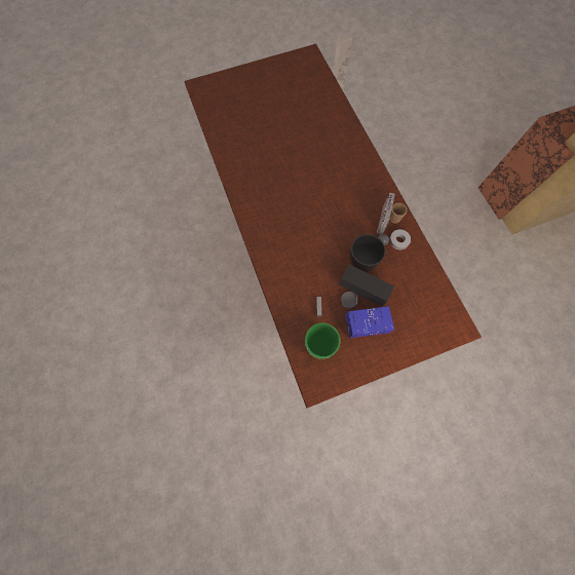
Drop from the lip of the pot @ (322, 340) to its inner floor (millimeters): 80 millimeters
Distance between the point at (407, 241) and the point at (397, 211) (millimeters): 125 millimeters
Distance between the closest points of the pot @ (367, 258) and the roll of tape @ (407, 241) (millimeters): 55 millimeters
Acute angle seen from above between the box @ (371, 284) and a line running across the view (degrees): 28 deg
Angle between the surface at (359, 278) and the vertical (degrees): 90 deg
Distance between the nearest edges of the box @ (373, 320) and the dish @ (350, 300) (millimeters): 22 millimeters
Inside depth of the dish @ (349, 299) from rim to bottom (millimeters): 10 millimeters
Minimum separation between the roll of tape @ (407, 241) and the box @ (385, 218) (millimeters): 29 millimeters
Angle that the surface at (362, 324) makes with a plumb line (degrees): 90 deg
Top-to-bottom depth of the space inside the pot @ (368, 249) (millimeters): 60 millimeters
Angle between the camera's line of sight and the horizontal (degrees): 71 deg
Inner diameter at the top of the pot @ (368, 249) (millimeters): 106 millimeters
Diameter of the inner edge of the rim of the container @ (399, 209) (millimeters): 45 millimeters
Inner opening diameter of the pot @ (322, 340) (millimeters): 96 millimeters
